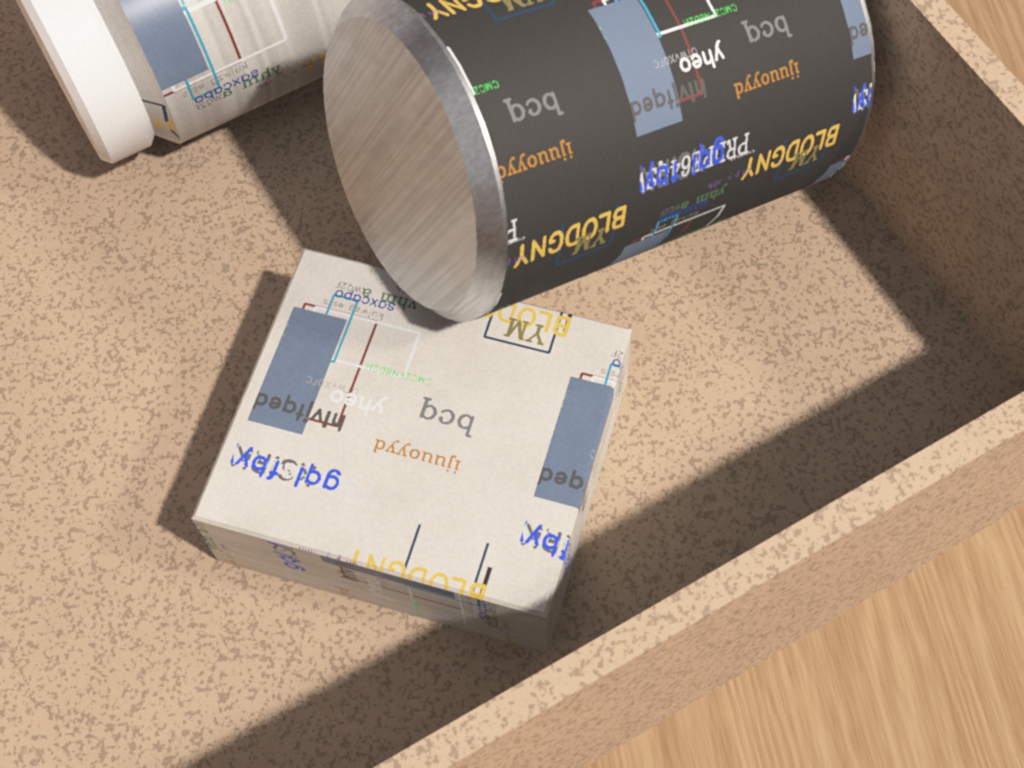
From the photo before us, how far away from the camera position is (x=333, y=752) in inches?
12.94

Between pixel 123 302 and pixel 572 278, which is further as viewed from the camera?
pixel 123 302

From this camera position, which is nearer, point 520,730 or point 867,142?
point 520,730

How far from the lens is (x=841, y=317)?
37.3 centimetres

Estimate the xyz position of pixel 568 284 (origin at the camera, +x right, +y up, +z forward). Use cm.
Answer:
(1.5, 2.6, 38.0)

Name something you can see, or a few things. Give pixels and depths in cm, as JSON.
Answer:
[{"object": "can", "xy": [579, 129], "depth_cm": 29.6}]

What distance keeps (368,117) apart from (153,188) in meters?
0.101

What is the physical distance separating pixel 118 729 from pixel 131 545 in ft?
0.145

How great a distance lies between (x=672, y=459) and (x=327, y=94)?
0.120 metres

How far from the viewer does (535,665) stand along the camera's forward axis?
336 mm

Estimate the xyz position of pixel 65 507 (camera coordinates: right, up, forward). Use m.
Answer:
(-0.109, -0.030, 0.357)

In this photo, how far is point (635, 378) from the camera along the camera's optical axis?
1.205 ft

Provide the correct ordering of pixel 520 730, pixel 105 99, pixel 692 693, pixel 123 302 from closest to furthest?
1. pixel 520 730
2. pixel 692 693
3. pixel 105 99
4. pixel 123 302

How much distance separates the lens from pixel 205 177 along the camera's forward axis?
39.8 centimetres

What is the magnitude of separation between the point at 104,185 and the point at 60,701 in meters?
0.141

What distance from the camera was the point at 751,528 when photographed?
0.349 metres

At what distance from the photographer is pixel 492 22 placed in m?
0.294

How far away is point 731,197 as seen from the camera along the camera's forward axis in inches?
13.07
